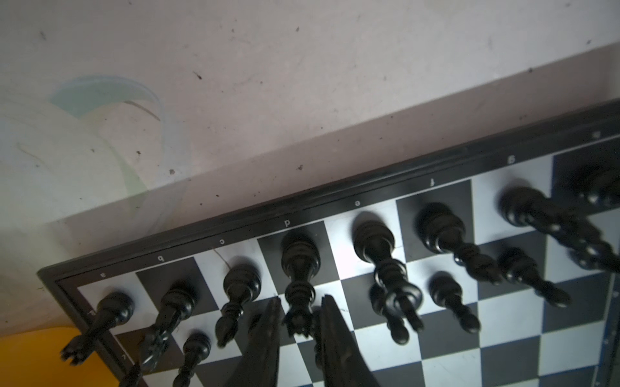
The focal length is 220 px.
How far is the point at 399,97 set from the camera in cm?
11.0

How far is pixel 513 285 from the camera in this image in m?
0.120

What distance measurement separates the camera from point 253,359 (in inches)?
2.52

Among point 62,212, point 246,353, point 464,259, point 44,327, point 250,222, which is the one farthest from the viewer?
point 44,327

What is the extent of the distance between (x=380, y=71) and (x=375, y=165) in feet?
0.145

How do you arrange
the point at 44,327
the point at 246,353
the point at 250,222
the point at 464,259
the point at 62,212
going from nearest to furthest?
the point at 246,353
the point at 464,259
the point at 250,222
the point at 62,212
the point at 44,327

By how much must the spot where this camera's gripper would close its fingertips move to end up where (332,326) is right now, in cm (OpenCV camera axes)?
(1.1, -0.5, -1.7)

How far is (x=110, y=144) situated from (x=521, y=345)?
26.5 cm

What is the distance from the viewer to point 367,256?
0.099m

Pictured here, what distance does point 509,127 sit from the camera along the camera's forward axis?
0.114m

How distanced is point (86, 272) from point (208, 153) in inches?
3.56

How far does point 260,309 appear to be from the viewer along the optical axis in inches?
4.94

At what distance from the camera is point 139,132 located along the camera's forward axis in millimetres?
117

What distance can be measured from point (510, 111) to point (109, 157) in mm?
216

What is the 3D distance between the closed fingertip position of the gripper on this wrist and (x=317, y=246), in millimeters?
30

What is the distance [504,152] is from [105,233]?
0.220m

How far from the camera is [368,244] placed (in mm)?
100

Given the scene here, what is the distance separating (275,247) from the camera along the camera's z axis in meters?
0.113

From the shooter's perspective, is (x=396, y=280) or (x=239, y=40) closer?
(x=396, y=280)

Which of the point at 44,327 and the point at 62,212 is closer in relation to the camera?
the point at 62,212

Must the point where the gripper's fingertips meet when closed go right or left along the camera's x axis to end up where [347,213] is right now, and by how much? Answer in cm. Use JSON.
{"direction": "right", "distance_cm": 2.3}

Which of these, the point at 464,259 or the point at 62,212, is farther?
the point at 62,212

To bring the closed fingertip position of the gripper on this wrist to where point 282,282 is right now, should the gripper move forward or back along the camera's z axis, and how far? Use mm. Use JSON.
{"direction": "forward", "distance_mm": 25}

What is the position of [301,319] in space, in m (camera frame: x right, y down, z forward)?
(0.000, 0.044, 0.077)

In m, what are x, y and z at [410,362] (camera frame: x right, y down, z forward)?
(0.069, 0.105, 0.138)

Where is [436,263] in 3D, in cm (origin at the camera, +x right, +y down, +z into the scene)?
(7.2, 3.8, 11.5)

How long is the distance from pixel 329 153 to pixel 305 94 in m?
0.031
